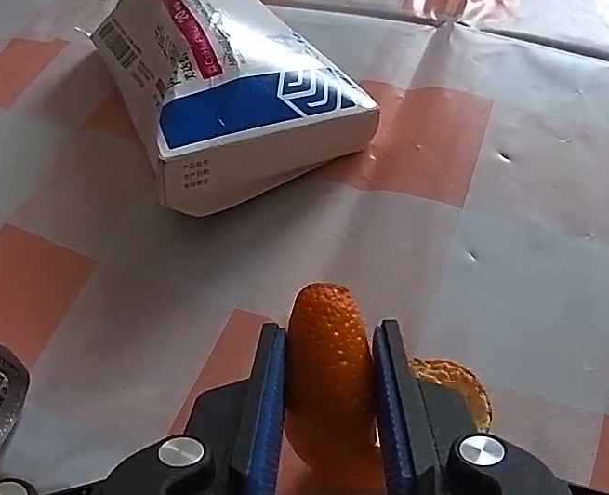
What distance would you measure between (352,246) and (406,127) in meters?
0.056

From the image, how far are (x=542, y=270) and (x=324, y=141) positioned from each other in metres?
0.084

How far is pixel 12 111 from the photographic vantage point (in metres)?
0.259

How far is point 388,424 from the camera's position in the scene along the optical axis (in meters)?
0.092

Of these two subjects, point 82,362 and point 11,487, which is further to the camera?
point 82,362

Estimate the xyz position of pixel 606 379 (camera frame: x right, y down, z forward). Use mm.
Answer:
(84, 39, 143)

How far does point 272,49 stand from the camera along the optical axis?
195mm

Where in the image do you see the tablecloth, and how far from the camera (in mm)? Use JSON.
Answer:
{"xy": [602, 247], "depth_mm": 167}

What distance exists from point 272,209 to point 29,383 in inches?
4.02

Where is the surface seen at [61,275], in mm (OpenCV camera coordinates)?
(-87, 11, 194)

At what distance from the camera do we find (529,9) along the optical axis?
24.3cm

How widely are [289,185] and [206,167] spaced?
0.117 ft

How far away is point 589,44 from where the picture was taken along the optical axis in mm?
223

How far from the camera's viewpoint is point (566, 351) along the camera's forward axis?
0.492 feet

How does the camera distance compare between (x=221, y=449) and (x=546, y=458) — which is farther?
(x=546, y=458)

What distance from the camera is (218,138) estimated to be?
0.174 m

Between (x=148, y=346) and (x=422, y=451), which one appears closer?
(x=422, y=451)

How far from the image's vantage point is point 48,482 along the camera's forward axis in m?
0.150
